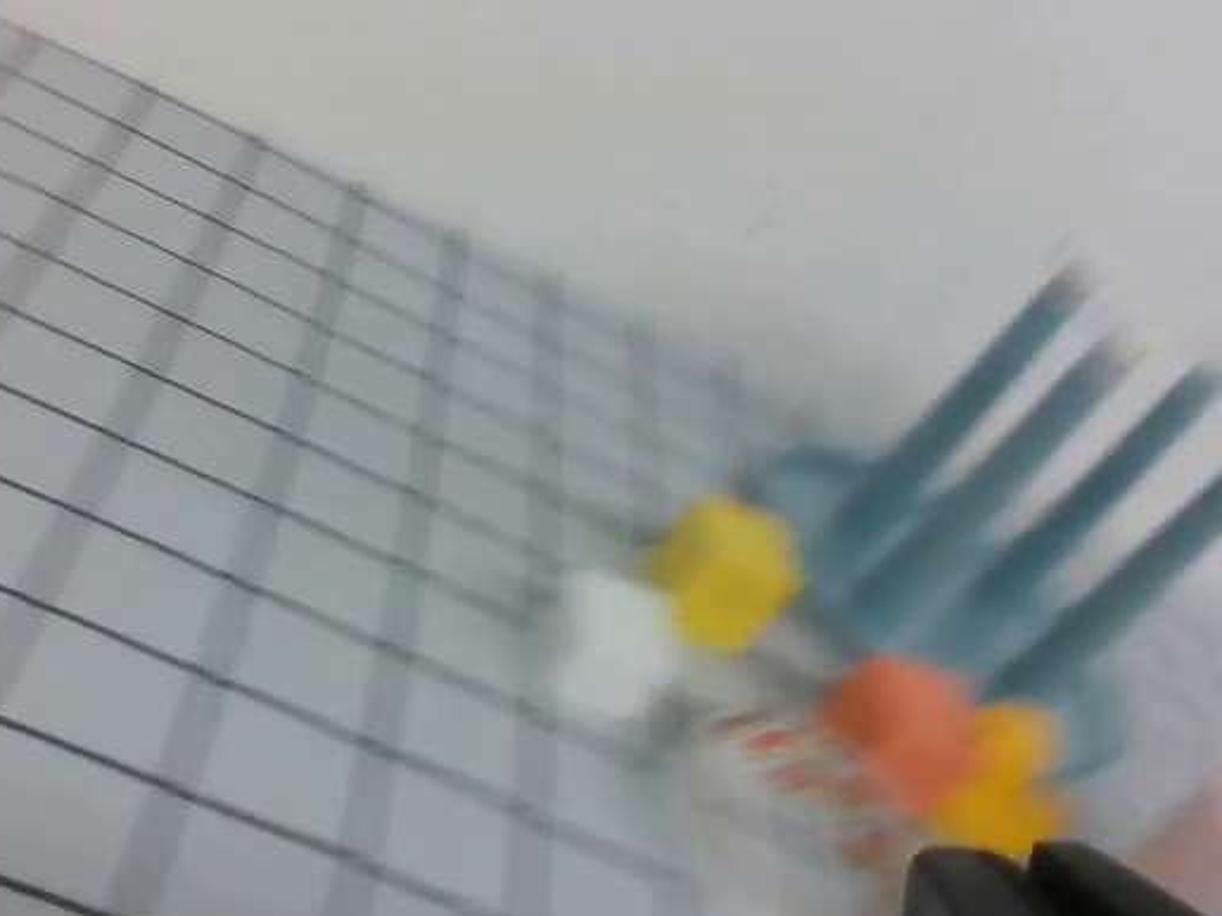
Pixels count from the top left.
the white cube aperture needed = 41 millimetres.
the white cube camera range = 419 millimetres.
